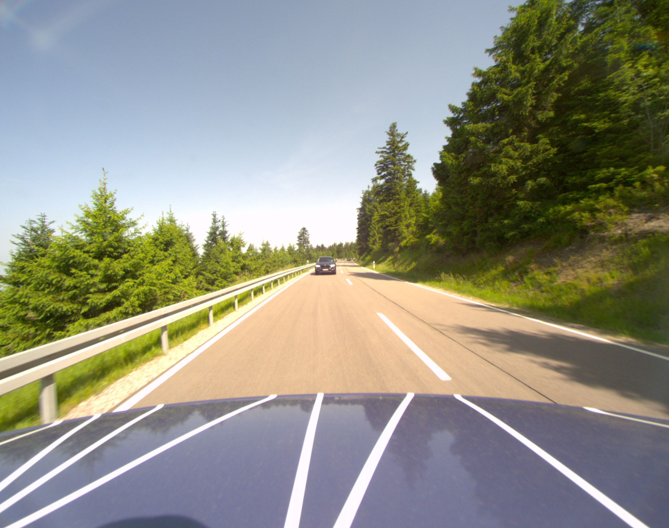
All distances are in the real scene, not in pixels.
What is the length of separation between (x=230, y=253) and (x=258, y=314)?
23620 mm

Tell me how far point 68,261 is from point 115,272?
165 centimetres

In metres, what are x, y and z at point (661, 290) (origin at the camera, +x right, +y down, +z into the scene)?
(8.04, 0.64, 7.04)

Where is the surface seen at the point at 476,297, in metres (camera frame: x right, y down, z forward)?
(5.72, 1.34, 11.15)

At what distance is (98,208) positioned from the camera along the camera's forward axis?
1029 cm

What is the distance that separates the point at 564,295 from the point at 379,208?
6602cm

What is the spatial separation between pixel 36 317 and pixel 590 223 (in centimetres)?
2014

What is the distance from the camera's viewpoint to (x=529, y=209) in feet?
41.8

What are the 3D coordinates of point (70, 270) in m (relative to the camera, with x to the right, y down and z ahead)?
(-10.07, 0.25, 9.61)

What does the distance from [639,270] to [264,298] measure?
39.9ft

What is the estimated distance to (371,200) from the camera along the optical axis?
78.8m

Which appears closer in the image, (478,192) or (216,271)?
(478,192)

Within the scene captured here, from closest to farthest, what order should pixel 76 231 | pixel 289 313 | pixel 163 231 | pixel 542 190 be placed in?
pixel 289 313 < pixel 76 231 < pixel 542 190 < pixel 163 231

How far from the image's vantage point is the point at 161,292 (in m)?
12.2

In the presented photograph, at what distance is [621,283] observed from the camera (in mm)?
8054

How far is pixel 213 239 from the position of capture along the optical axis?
3393 cm

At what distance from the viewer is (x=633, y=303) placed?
7.36 meters

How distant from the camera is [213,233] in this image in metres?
33.2

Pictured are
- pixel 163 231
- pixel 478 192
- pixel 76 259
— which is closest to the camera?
pixel 76 259

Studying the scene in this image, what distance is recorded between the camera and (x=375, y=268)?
34779 mm

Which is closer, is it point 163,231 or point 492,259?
point 492,259

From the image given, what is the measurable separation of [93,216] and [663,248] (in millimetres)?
19395

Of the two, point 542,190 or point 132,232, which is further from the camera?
point 542,190
